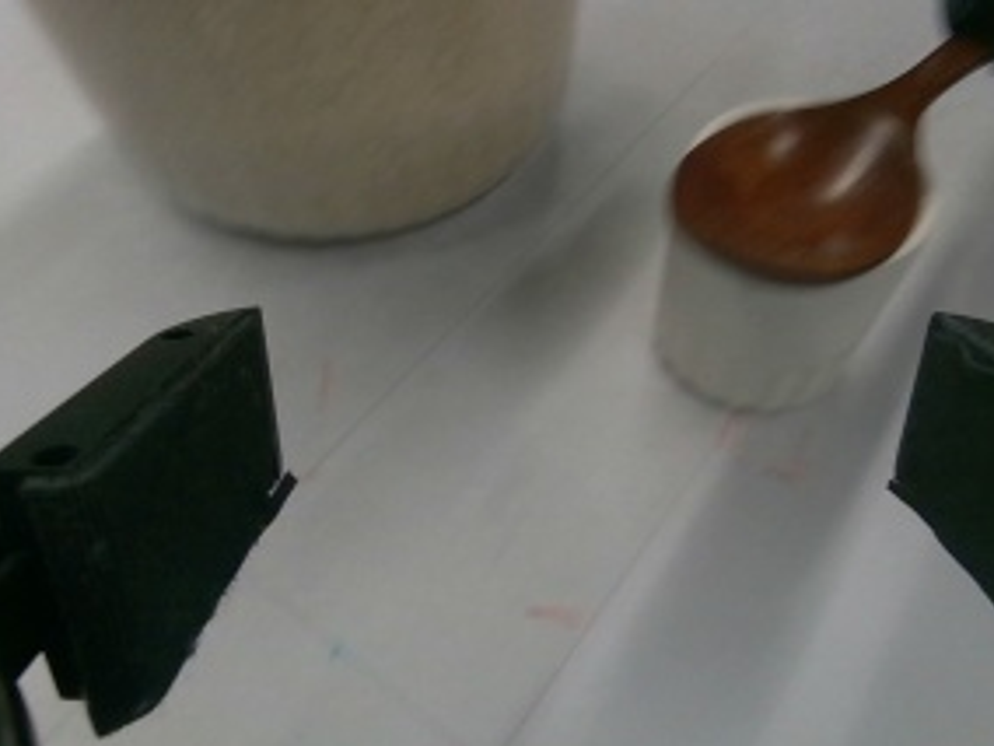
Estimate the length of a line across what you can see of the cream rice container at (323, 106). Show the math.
Physical span ≈ 14.3 cm
Opposite edges: (106, 120), (554, 120)
Apparent span = 554 − 106 = 448 px
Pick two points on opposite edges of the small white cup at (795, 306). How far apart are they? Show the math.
Physical span ≈ 6.8 cm
Opposite edges: (656, 331), (901, 288)
Apparent span = √((901 − 656)² + (331 − 288)²) = 249 px
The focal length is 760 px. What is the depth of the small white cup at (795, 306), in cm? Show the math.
Distance from the camera = focal length × physical span ÷ apparent span = 760 × 6.8 ÷ 249 = 20.8 cm
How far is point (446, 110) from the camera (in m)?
0.218
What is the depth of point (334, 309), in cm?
25.4
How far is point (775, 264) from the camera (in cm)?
17.8
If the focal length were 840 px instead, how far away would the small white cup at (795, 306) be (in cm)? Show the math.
Distance from the camera = focal length × physical span ÷ apparent span = 840 × 6.8 ÷ 249 = 22.9 cm
